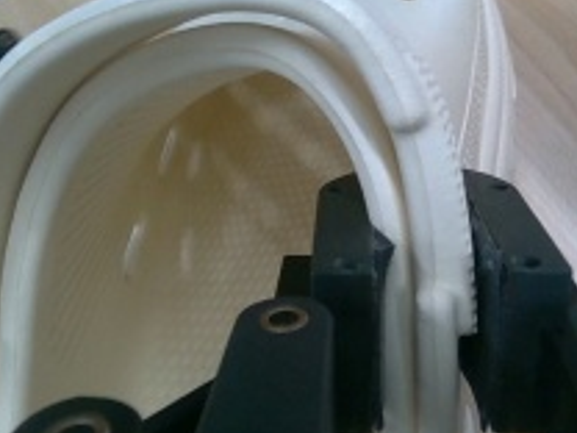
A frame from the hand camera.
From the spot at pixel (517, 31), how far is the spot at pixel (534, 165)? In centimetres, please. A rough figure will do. Approximately 6 centimetres.
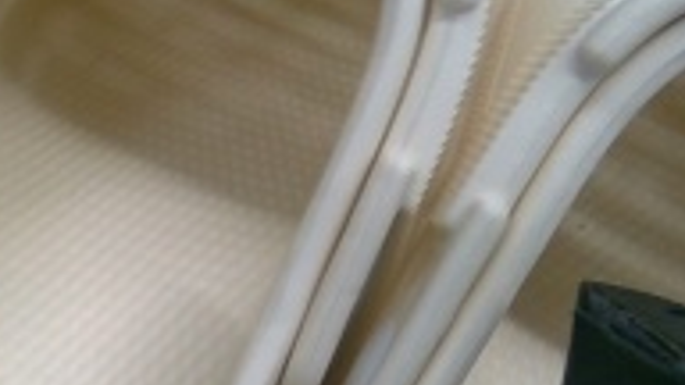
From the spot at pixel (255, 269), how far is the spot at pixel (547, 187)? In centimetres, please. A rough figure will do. Approximately 6 centimetres.
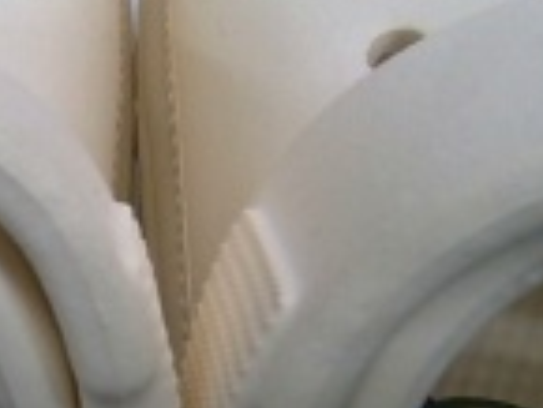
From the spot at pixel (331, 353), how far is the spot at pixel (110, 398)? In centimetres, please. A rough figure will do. Approximately 2 centimetres.
